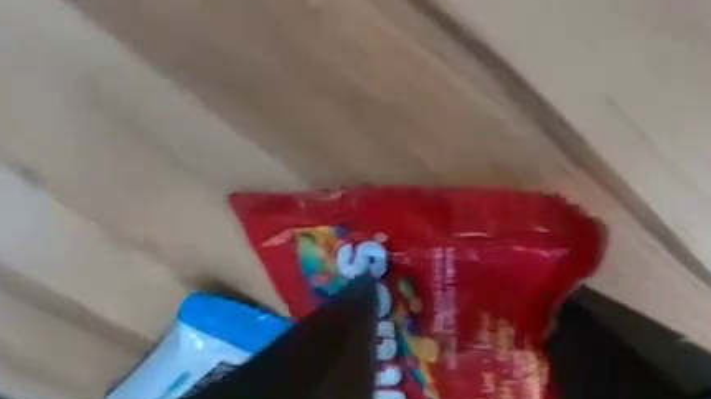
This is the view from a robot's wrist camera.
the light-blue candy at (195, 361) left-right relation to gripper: left
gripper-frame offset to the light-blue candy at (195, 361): left: 0.065 m / down: 0.026 m / forward: 0.013 m
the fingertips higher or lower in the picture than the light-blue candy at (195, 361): higher
